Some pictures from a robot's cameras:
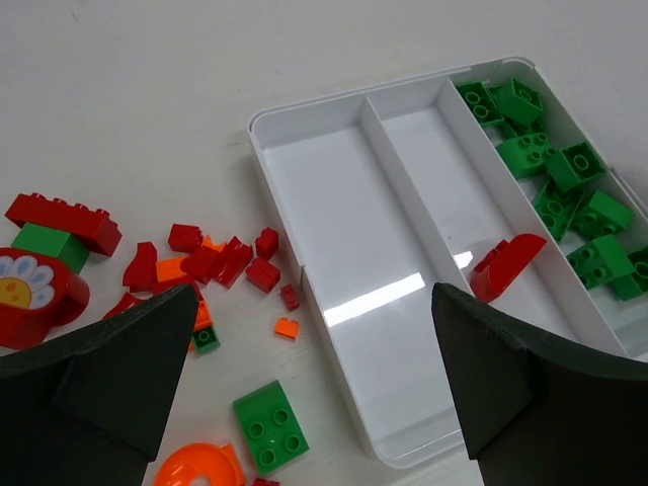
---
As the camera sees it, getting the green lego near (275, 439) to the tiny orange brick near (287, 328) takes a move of 0 centimetres to the right, 6 centimetres up and 4 centimetres forward.
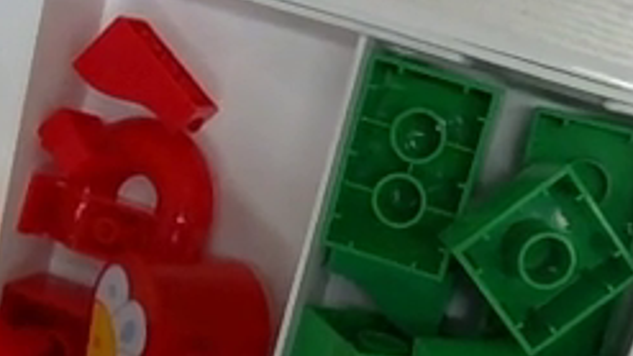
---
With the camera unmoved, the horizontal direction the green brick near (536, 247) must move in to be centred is left.
